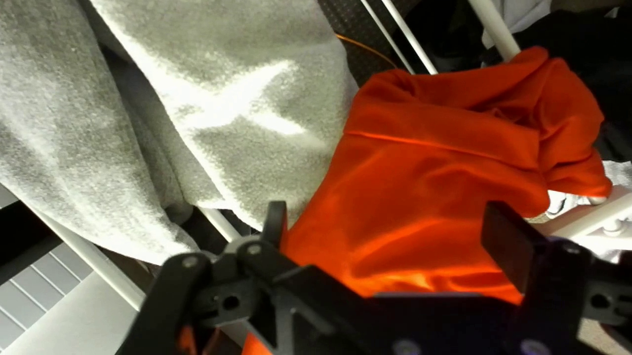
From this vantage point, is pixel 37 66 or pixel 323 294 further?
pixel 37 66

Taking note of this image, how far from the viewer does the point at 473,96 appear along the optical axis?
20.3 centimetres

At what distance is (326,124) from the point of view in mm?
225

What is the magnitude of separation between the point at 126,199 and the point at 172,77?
0.081m

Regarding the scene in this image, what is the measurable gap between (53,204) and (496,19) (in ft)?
0.957

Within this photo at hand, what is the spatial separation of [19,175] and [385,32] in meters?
1.018

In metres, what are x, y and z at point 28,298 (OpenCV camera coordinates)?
(-0.963, 0.401, 1.204)

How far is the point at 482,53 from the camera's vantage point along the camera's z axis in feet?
1.827

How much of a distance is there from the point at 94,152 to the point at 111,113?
2.5 cm

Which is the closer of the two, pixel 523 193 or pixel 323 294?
pixel 323 294

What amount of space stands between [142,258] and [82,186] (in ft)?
0.249

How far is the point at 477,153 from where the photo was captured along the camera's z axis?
0.627ft

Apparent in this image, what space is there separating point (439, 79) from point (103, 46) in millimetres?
199

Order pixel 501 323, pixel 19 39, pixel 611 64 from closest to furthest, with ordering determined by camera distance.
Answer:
1. pixel 501 323
2. pixel 19 39
3. pixel 611 64

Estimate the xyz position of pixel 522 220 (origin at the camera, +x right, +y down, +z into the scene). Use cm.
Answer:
(7.7, 1.6, 13.7)

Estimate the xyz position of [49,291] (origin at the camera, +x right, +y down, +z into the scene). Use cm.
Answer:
(-92.9, 39.1, 125.1)

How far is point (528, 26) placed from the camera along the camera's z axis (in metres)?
0.548

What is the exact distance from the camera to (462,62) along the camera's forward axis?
64.2cm

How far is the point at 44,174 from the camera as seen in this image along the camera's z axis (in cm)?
22.3

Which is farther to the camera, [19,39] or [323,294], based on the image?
[19,39]

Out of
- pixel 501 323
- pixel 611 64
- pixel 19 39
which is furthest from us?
pixel 611 64

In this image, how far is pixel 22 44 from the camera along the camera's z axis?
0.609ft

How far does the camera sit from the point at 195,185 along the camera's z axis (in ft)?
0.816
